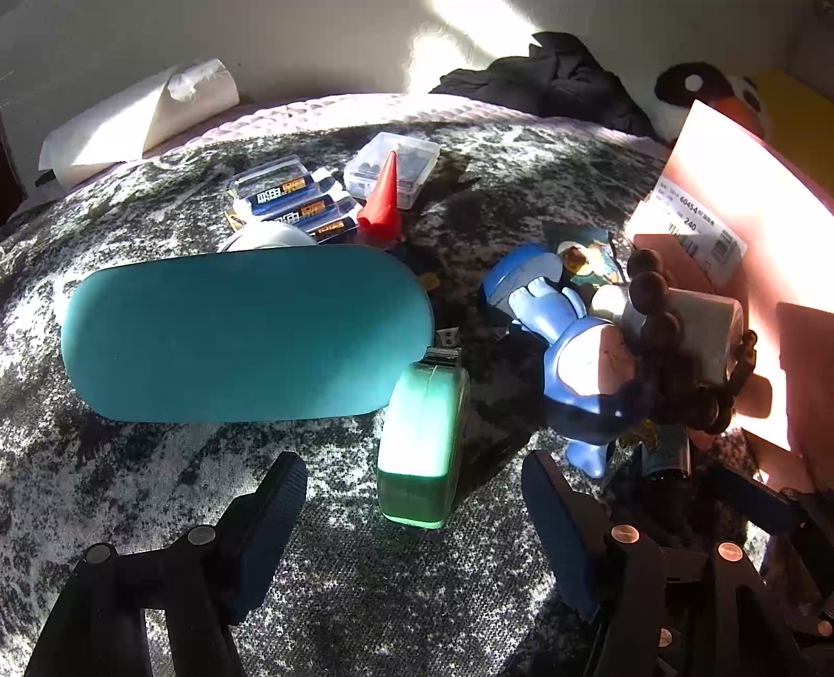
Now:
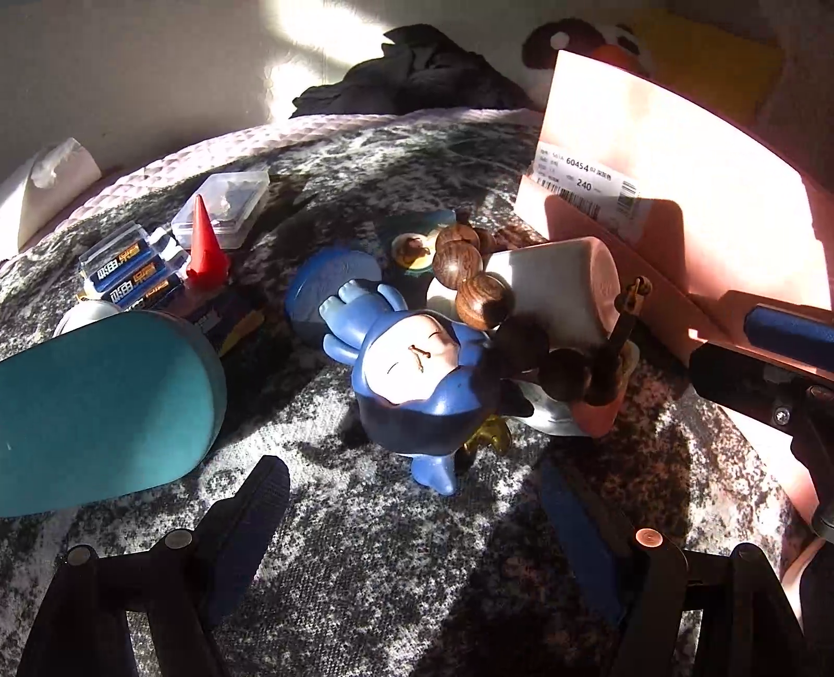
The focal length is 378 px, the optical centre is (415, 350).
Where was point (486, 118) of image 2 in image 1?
[617, 141]
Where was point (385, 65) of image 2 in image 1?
[530, 65]
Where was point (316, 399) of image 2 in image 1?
[491, 366]
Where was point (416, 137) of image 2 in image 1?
[561, 145]
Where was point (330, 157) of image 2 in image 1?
[486, 144]
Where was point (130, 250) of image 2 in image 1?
[295, 183]
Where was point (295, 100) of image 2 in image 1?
[442, 78]
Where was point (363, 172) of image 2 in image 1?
[519, 167]
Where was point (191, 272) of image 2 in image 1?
[362, 220]
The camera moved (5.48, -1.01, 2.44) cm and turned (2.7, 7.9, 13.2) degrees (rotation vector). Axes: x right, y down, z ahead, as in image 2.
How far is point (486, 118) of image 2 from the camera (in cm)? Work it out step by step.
Match in image 1: (617, 141)
Lens distortion: too large to triangulate
Estimated depth ≈ 41.0 cm
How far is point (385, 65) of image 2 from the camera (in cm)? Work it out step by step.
Match in image 1: (530, 65)
Lens distortion: too large to triangulate
Estimated depth ≈ 43.2 cm
